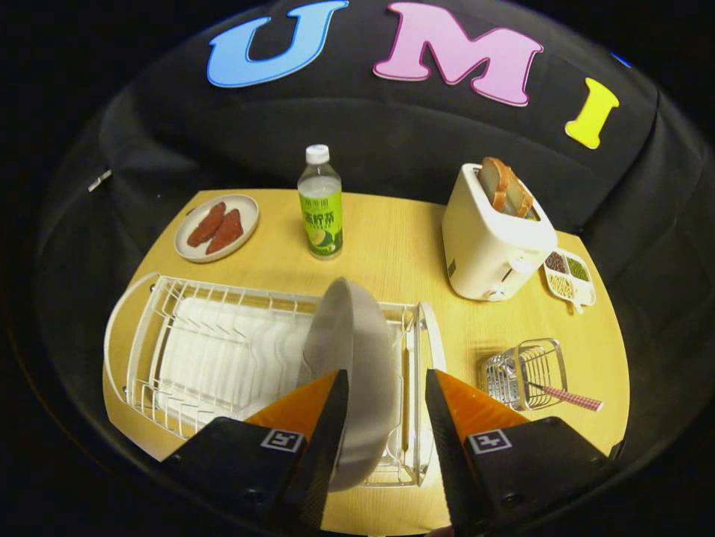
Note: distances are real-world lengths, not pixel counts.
The estimated distance from point column 402, row 195 to point column 442, row 109 is 28 centimeters.
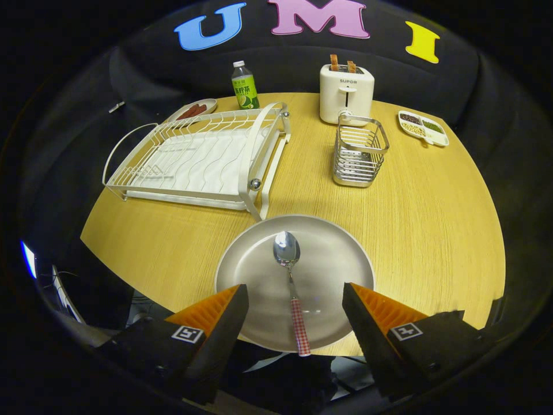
The estimated distance from point column 261, row 264 to point column 311, row 159 is 24 centimeters.
